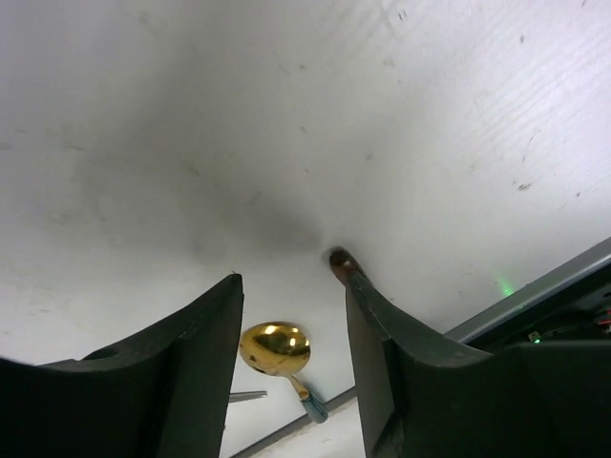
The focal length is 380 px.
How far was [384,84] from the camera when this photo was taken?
110mm

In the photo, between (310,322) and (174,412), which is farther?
(310,322)

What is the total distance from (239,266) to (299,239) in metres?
0.029

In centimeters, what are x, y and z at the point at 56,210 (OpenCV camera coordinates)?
(-8.3, -0.7, 12.4)

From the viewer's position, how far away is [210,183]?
0.127m

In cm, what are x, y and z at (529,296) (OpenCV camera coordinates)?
(14.7, 4.3, 24.8)

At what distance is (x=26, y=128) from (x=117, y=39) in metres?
0.038

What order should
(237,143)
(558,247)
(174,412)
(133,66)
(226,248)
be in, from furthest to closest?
(558,247) → (226,248) → (237,143) → (133,66) → (174,412)

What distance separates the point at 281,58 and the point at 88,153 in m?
0.063

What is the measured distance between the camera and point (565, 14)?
0.104 metres

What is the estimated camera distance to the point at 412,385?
0.055 metres

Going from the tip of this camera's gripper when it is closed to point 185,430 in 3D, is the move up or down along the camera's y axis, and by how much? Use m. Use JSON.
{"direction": "down", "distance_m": 0.023}

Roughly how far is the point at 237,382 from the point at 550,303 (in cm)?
21.9

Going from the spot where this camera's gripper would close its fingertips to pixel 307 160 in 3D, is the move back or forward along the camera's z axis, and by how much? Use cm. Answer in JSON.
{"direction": "back", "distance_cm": 2.3}

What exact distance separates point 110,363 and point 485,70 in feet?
0.402

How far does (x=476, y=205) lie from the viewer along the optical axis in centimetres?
16.0

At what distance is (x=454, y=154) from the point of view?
136 mm

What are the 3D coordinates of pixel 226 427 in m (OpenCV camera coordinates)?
(-0.073, 0.178, 0.339)

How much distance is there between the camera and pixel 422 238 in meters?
0.171

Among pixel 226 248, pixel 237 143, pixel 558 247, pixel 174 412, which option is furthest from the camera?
pixel 558 247

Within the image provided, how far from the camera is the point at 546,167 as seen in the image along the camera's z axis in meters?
0.150

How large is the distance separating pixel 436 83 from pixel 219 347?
0.101 m

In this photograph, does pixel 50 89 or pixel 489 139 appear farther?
pixel 489 139

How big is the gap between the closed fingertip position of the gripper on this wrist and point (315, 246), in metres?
0.020

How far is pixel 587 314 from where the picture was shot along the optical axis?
0.818 ft

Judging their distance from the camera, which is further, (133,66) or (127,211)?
(127,211)

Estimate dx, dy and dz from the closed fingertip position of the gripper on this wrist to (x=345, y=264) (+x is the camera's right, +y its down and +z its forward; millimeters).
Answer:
(22, -5, 18)
